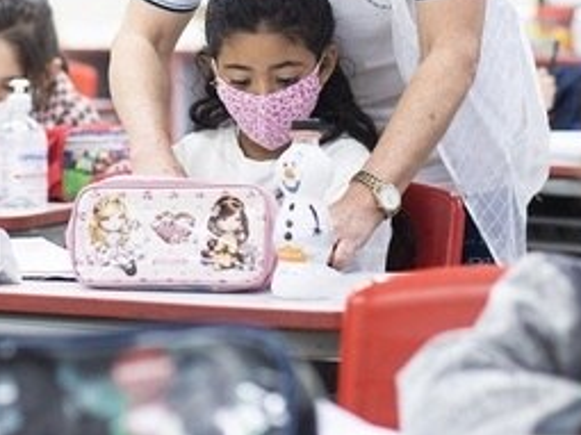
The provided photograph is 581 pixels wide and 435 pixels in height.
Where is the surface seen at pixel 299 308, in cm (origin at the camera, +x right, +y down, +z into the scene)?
(1, 10, 223)

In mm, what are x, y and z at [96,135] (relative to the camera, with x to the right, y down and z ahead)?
(-359, -152, 3632)

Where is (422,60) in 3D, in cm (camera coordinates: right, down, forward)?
(18, -22, 272)

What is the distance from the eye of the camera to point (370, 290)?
6.12 ft

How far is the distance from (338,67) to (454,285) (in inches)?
41.0

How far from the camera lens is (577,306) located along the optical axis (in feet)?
4.95

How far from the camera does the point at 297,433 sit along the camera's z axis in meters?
1.29

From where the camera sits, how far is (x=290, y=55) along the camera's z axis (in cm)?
276

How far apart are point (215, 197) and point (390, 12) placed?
0.55 meters

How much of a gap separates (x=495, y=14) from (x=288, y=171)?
1.93ft

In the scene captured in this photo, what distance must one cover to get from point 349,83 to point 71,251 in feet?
2.11

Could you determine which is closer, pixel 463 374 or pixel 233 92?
pixel 463 374

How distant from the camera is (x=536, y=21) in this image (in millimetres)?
6702

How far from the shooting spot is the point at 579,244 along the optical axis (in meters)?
4.61

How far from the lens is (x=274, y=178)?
2564 mm

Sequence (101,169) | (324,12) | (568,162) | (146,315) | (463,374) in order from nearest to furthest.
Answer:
1. (463,374)
2. (146,315)
3. (324,12)
4. (101,169)
5. (568,162)

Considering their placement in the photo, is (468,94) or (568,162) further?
(568,162)

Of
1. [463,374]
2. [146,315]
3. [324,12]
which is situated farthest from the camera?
[324,12]

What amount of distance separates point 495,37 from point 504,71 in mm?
56

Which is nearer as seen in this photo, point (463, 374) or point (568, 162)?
point (463, 374)

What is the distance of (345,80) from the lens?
2.87 meters

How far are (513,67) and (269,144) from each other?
376 mm

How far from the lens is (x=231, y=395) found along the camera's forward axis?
1304 millimetres
